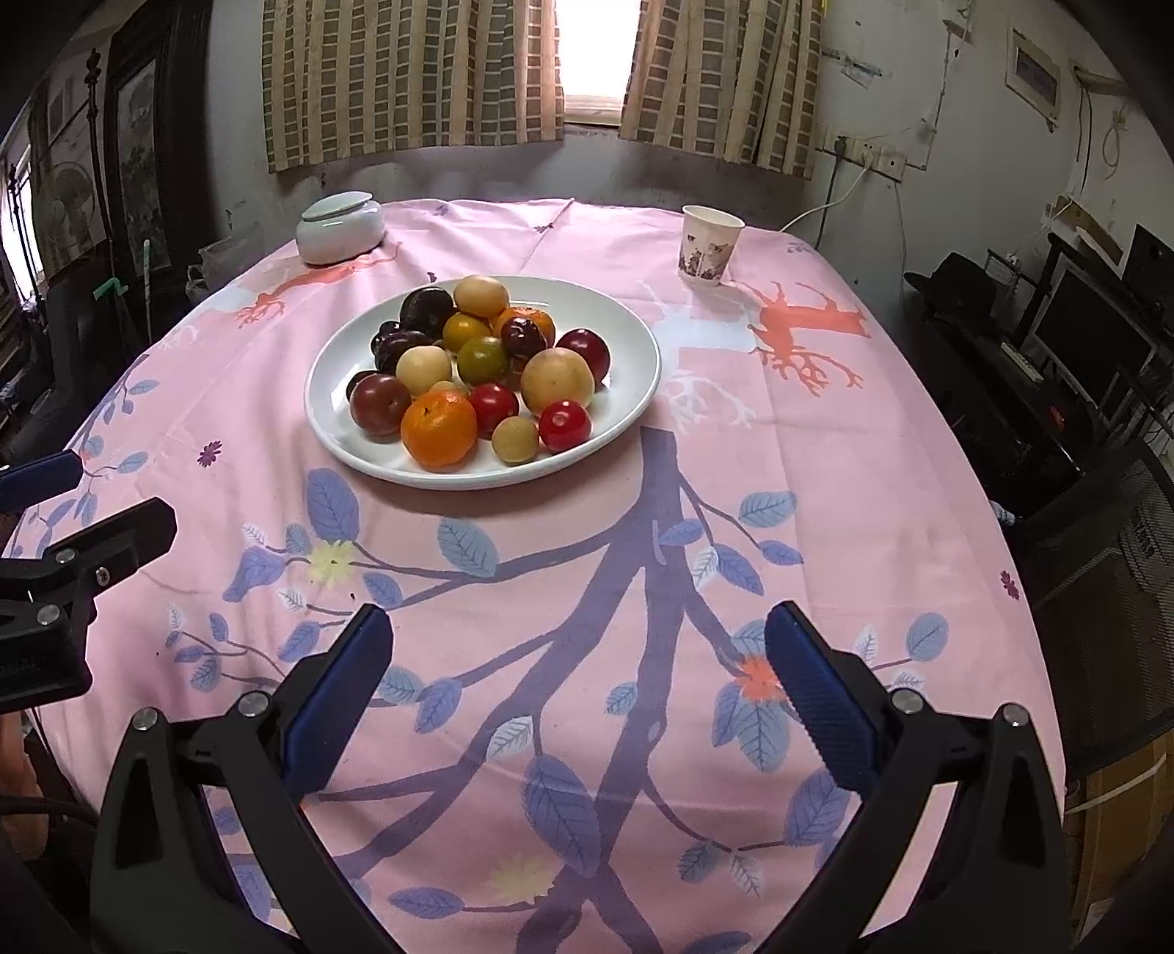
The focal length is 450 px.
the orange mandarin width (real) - 45 millimetres
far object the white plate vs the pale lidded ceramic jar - the pale lidded ceramic jar
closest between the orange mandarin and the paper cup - the orange mandarin
